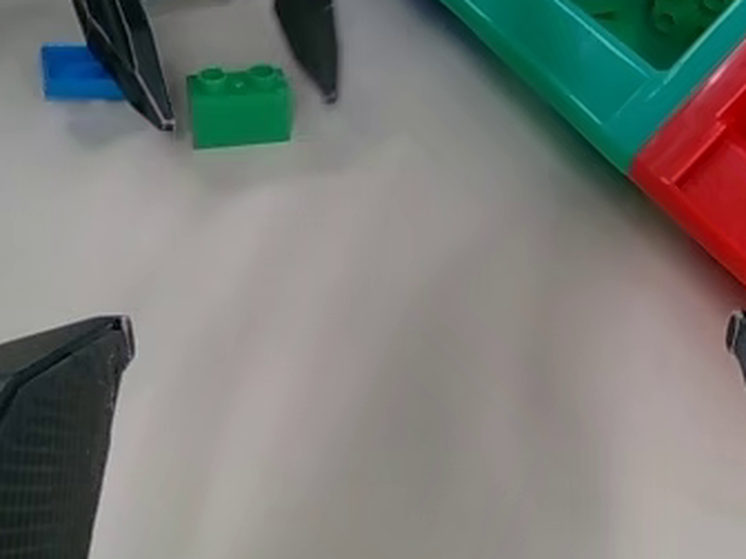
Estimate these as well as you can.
Someone wants to drag the green block located at (240, 107) to the blue block located at (74, 78). Do they drag it right or left in the picture?
left
is the green block located at (240, 107) too wide for a gripper opening of 5.3 cm?
nope
